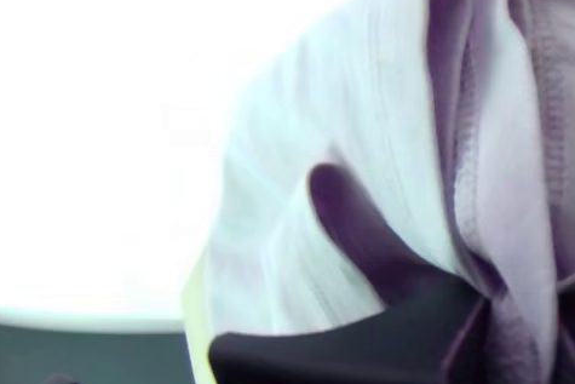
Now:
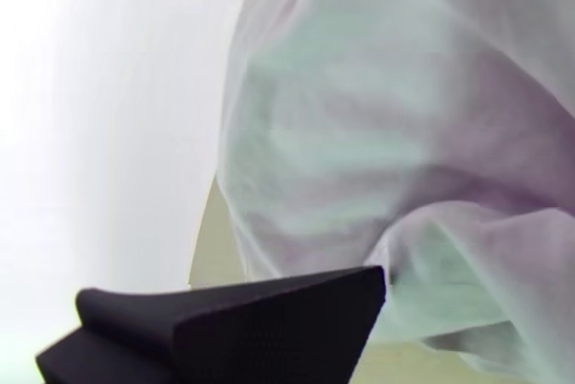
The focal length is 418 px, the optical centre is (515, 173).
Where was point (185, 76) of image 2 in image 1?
out of view
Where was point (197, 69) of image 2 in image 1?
out of view
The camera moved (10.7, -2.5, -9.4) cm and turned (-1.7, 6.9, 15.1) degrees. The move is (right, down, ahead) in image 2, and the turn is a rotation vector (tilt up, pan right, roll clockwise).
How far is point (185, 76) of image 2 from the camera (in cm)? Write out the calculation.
Match in image 1: out of view, so can't triangulate
Depth ~ 24.1 cm
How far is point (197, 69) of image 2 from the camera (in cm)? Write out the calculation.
Match in image 1: out of view, so can't triangulate
Depth ~ 24.5 cm
